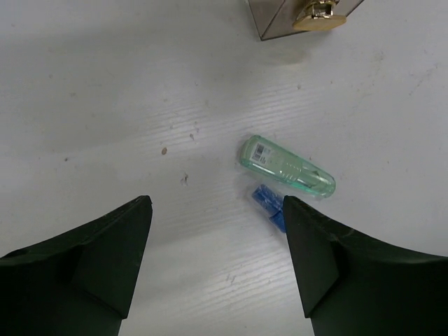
What's the camera's distance to the green stick, in m?
0.219 m

Compute the real length of the green stick. (Unit: m)
0.088 m

Is the green stick's width under 0.01 m?
no

